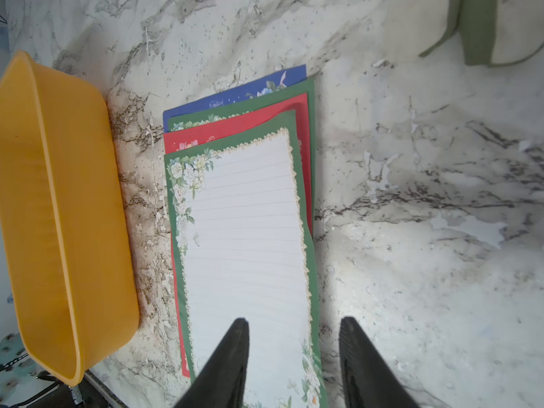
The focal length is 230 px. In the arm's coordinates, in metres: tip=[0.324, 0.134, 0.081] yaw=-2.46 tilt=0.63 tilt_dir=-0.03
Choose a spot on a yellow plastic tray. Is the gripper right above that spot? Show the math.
Yellow plastic tray: pixel (51, 146)
Where the gripper would land: (342, 272)
Offset right in the image ≈ -0.283 m
Offset up in the image ≈ 0.093 m
Image right, in the arm's axes = (cos(yaw), sin(yaw)) = (cos(-2.46), sin(-2.46)) = (-0.777, -0.630)
Image up, in the arm's axes = (-sin(yaw), cos(yaw)) = (0.630, -0.777)
Move = offset right · image right + offset up · image up = -0.283 · (-0.777, -0.630) + 0.093 · (0.630, -0.777) = (0.278, 0.106) m
New position = tip + move = (0.324, 0.134) + (0.278, 0.106) = (0.602, 0.240) m
Distance to move = √(0.278² + 0.106²) = 0.298 m
Lined up (within 0.02 m)? 0.298 ≥ 0.02, so no
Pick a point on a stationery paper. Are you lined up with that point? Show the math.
Stationery paper: pixel (242, 242)
Where the gripper would land: (342, 272)
Offset right in the image ≈ -0.090 m
Offset up in the image ≈ 0.010 m
Image right, in the arm's axes = (cos(yaw), sin(yaw)) = (cos(-2.46), sin(-2.46)) = (-0.777, -0.630)
Image up, in the arm's axes = (-sin(yaw), cos(yaw)) = (0.630, -0.777)
Move = offset right · image right + offset up · image up = -0.090 · (-0.777, -0.630) + 0.010 · (0.630, -0.777) = (0.076, 0.049) m
New position = tip + move = (0.324, 0.134) + (0.076, 0.049) = (0.400, 0.183) m
Distance to move = √(0.076² + 0.049²) = 0.090 m
Lined up (within 0.02 m)? 0.090 ≥ 0.02, so no
